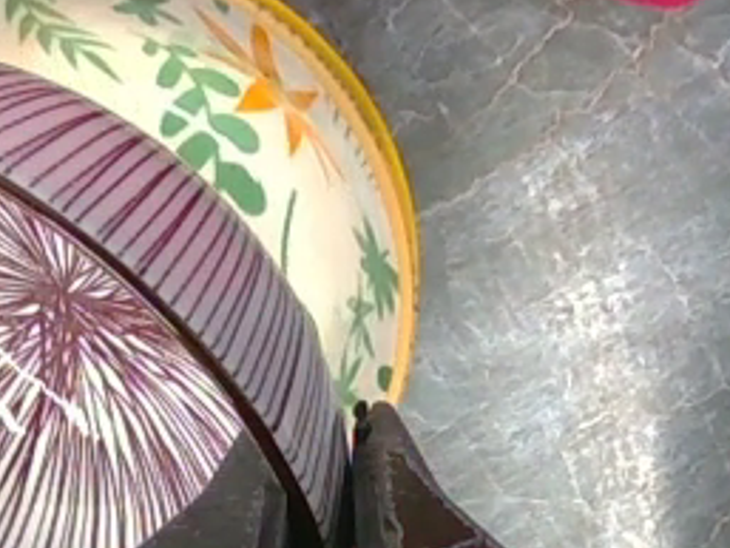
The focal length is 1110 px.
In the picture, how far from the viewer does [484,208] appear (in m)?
0.264

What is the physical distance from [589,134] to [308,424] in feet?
0.530

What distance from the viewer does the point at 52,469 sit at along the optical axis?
0.169 metres

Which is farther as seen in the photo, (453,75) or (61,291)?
(453,75)

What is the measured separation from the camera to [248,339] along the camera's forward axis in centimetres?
11.1

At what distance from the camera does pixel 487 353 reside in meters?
0.274

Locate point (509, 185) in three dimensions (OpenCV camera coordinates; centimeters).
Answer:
(3.4, -2.1, 26.2)

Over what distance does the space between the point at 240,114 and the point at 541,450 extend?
0.446 feet

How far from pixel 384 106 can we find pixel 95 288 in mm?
114

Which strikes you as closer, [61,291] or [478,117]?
[61,291]

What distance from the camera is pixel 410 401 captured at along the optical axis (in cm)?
27.9

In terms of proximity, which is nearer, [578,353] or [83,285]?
[83,285]

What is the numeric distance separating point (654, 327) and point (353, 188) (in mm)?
112

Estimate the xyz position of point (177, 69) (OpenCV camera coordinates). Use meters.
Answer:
(-0.031, -0.034, 0.186)

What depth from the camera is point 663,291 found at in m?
0.267

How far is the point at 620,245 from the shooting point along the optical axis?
0.264m

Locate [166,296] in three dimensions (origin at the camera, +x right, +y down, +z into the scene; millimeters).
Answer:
(-18, 2, 103)

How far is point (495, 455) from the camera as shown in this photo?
11.10 inches

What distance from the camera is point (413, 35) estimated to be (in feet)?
0.833

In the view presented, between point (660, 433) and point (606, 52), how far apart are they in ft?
0.311

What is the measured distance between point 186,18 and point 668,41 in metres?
0.116
